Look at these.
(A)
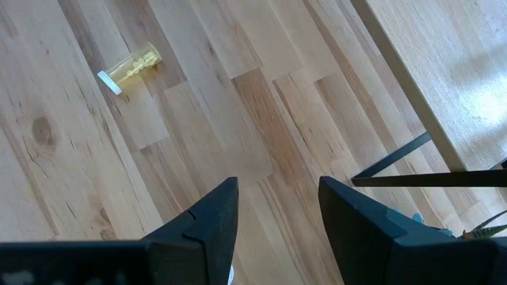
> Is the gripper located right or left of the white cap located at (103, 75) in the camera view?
right
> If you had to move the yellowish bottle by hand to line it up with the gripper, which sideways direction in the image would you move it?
right
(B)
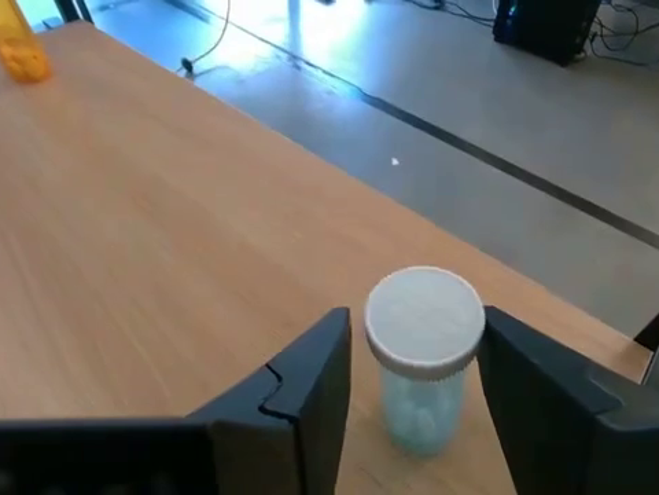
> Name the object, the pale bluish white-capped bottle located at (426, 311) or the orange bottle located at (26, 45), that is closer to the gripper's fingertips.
the pale bluish white-capped bottle
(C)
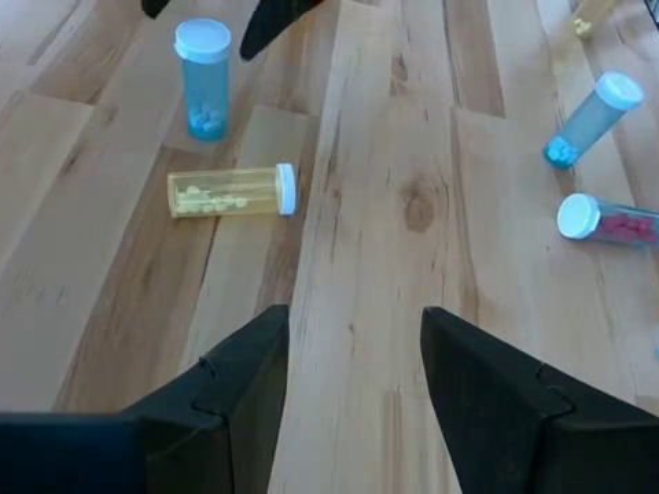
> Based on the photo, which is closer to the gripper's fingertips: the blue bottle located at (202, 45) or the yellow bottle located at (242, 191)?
the yellow bottle
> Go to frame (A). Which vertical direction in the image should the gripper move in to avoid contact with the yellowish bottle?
down
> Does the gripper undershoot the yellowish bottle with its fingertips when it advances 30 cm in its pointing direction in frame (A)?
no
